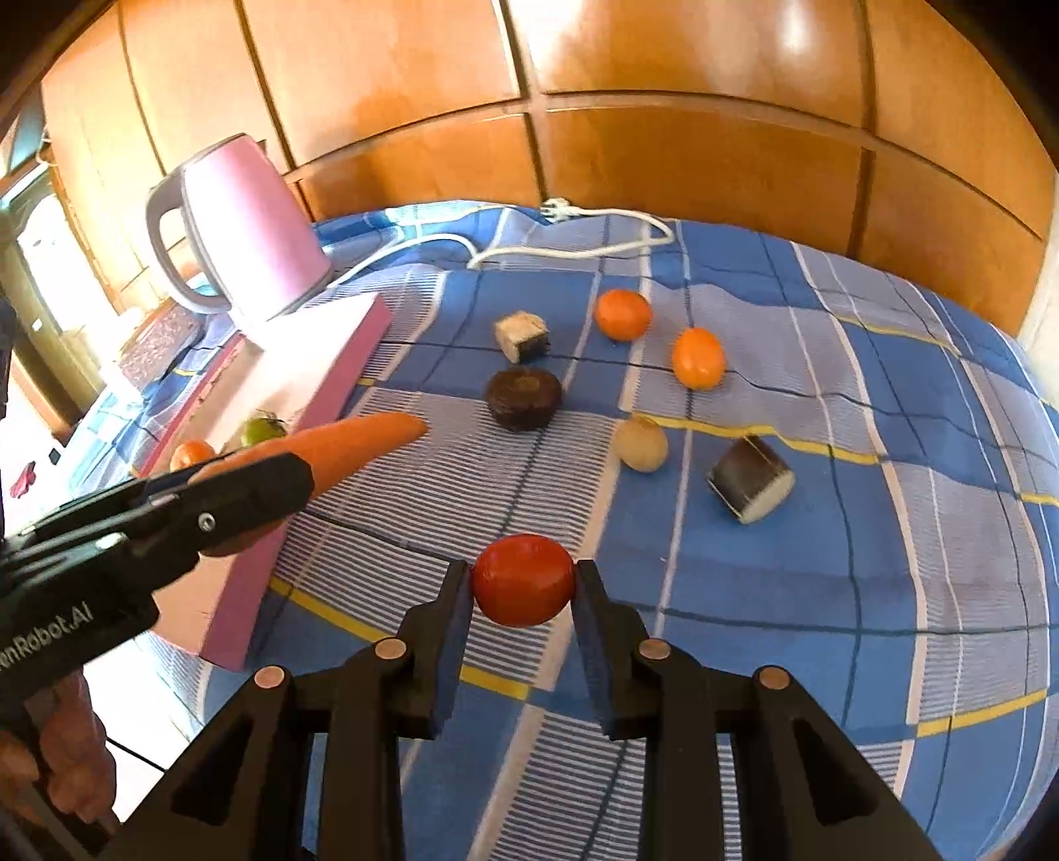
If the gripper fingers can only open to 3.2 cm, is the dark round fruit seen at (523, 399) too wide to fit between them?
Answer: yes
What horizontal direction, left or right, takes the pink kettle to the red tomato seen at (523, 575) in this picture?
Answer: right
Which way must the green tomato seen at (259, 428) move to be centred horizontally in the photo, right or left?
Answer: right
Starting from the green tomato seen at (259, 428), which way in the image do you go to reach the pink kettle: up or down?
Answer: up
which way does the red tomato seen at (523, 575) move in the image to get to the dark round fruit seen at (523, 399), up or down?
Answer: up
